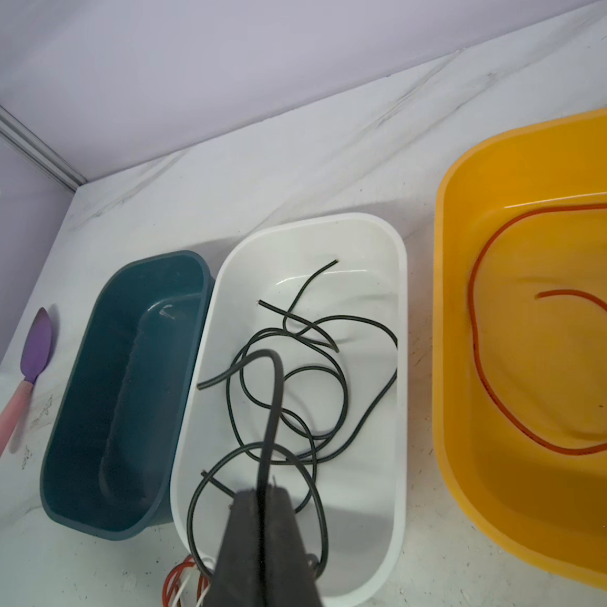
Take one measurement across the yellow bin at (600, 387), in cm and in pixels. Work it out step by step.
Actual span ~ 24.5 cm
Edge pixels: (600, 110), (600, 587)
Span in pixels = 587 - 110 = 477 px
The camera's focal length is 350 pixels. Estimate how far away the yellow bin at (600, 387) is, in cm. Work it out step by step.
Distance from the camera = focal length * actual span / span in pixels = 350 * 24.5 / 477 = 18.0 cm
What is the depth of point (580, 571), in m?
0.15
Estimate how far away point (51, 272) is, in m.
0.63
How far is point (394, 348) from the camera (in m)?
0.28
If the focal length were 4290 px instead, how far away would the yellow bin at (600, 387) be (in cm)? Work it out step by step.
Distance from the camera = focal length * actual span / span in pixels = 4290 * 24.5 / 477 = 220.3 cm
